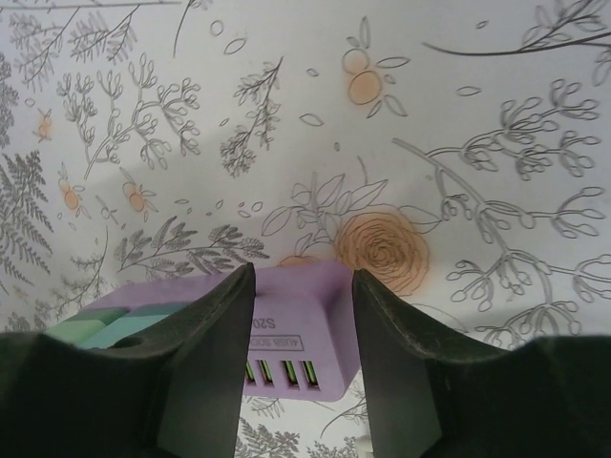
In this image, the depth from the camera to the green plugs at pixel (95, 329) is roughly 180 millimeters.
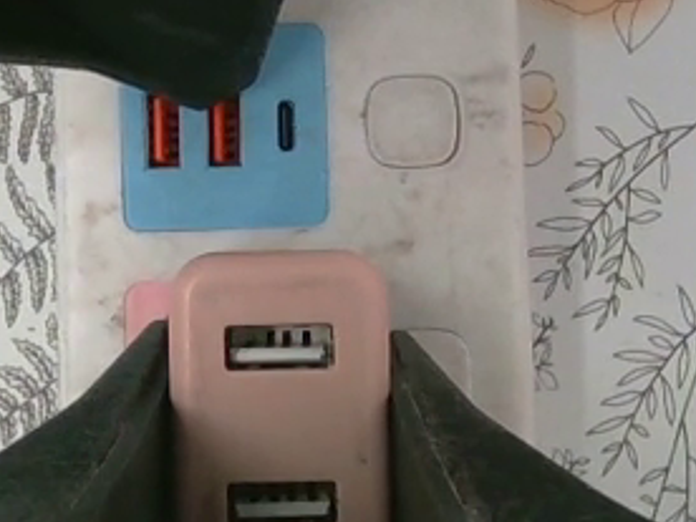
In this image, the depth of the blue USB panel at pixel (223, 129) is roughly 160 millimeters.
